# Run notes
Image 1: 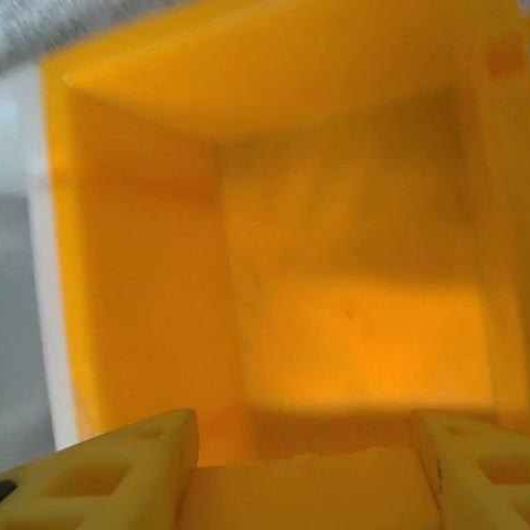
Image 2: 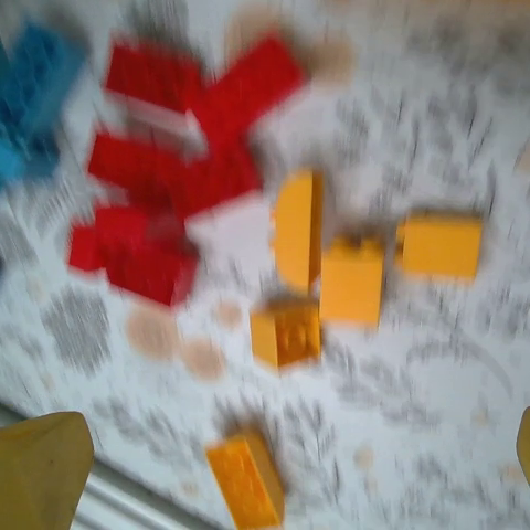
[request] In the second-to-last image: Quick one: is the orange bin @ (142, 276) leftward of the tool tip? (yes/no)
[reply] Yes.
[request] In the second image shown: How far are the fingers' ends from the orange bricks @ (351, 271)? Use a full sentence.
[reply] The Euclidean distance from the gripper fingertips to the orange bricks @ (351, 271) is 13.6 cm.
